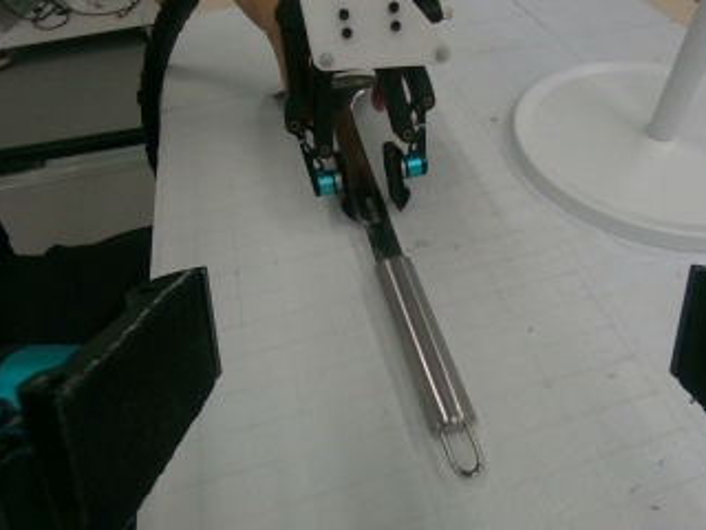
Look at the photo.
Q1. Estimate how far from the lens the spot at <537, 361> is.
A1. roughly 23.5 centimeters

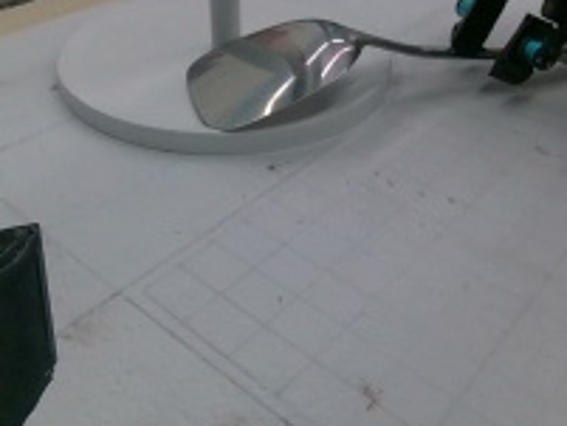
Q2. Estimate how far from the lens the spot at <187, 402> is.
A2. roughly 20.3 centimeters

